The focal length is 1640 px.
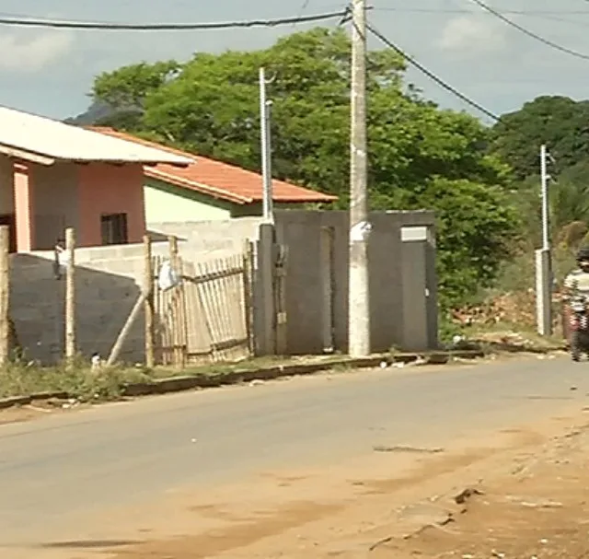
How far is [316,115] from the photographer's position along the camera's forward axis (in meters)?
54.8

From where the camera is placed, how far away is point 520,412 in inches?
734

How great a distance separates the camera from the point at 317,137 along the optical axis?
55.1 m

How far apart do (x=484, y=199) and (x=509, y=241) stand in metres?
3.59

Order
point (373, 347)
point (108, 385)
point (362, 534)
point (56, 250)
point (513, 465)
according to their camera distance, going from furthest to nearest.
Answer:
point (373, 347) → point (56, 250) → point (108, 385) → point (513, 465) → point (362, 534)

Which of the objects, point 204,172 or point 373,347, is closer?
point 373,347

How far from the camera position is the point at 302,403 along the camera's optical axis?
19.9 meters

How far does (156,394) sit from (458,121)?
114ft

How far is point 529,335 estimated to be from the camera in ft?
136

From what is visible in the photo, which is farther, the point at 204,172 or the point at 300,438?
the point at 204,172

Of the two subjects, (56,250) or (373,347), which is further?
(373,347)

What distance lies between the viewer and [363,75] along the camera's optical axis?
29156 millimetres

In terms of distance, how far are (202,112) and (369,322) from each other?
28500 millimetres

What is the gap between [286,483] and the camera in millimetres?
12883

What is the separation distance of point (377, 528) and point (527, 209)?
1998 inches

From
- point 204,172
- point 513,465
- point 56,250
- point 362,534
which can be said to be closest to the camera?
point 362,534

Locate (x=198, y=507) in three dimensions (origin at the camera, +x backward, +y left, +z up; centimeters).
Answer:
(-1163, 68, -162)

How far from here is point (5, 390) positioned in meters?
19.8

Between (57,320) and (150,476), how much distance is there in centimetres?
1314

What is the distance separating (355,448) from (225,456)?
4.42 feet

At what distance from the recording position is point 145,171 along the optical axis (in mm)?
40438

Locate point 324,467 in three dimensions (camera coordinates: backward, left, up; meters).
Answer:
(-13.84, -0.25, -1.59)

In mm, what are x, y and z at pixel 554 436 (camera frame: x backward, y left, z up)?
(-16141, -2563, -1542)
